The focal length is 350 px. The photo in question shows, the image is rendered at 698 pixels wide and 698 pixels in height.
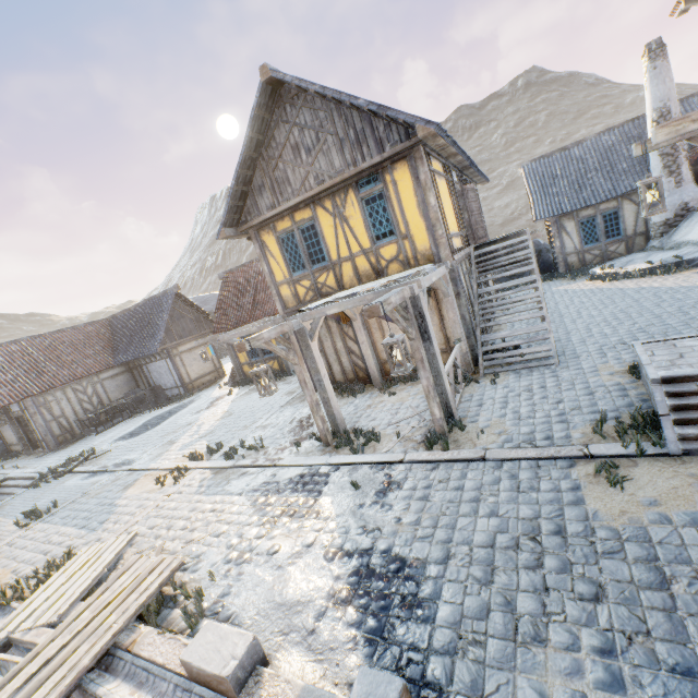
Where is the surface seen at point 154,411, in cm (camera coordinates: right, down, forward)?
(-1055, 340, 1891)

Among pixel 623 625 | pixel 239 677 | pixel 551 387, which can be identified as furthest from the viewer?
pixel 551 387

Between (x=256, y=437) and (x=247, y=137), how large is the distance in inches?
326

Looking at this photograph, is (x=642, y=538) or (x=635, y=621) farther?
(x=642, y=538)

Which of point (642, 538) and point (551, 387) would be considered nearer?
point (642, 538)

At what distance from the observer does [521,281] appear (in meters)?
9.96

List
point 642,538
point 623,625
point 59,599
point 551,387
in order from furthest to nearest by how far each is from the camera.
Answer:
point 551,387
point 59,599
point 642,538
point 623,625

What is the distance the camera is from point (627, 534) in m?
3.70

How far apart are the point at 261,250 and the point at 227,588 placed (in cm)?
937

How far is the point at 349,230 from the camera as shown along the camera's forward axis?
9.98 metres

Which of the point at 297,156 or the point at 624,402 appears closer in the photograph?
the point at 624,402

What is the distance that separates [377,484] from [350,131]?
27.5 feet

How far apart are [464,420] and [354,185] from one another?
6.70m

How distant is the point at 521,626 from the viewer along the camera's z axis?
10.5ft

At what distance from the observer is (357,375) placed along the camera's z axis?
11.5 m

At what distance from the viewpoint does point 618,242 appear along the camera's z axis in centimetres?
1633

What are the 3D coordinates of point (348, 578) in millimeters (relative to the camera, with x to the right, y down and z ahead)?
(-7, 2852, 4336)

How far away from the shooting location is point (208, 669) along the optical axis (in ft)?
11.0

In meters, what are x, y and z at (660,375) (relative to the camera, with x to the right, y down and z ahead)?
(4.45, 0.38, 4.99)

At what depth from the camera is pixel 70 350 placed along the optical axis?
801 inches

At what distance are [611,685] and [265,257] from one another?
11428mm

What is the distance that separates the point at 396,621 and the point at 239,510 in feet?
13.0

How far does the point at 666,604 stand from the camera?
3.00 metres
